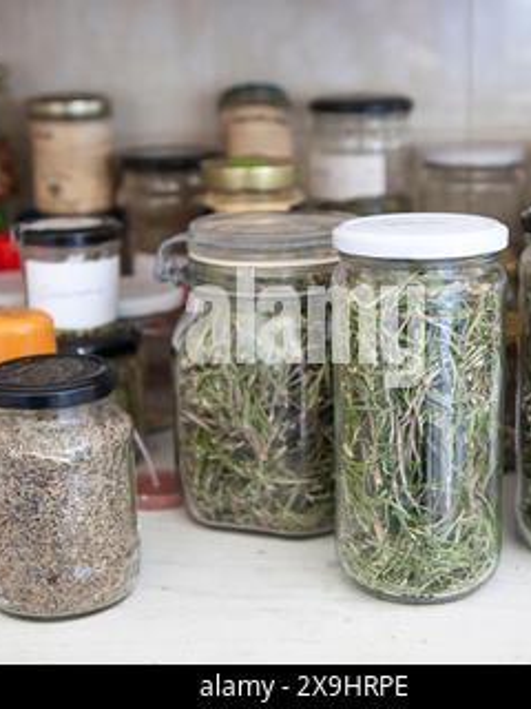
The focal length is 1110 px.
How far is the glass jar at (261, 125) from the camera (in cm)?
124.1
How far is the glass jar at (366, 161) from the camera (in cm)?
120.1
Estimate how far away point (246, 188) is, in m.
1.054
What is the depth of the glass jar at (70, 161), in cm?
122.6
